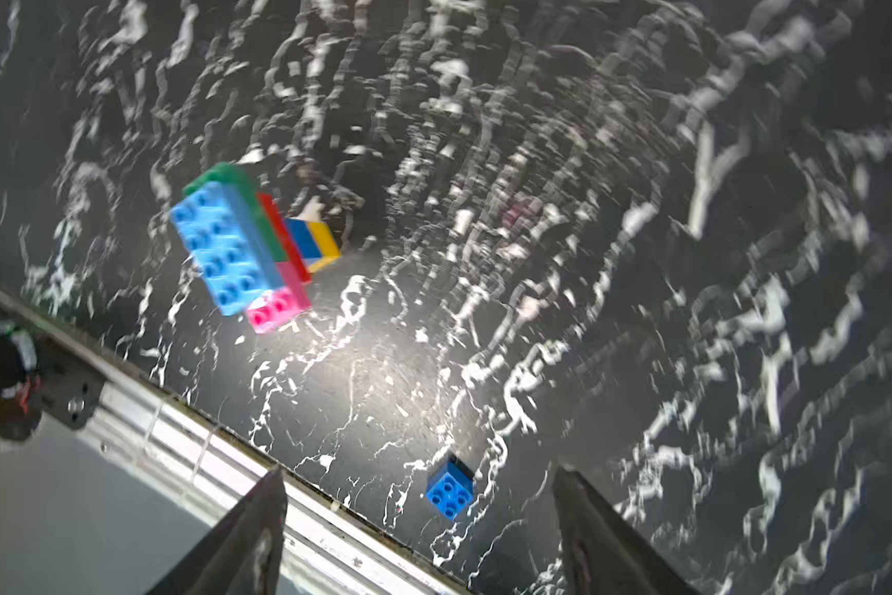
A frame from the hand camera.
Prompt: Tell me how wide the blue building block at pixel (x=211, y=216) is.
Response: 36 mm wide.

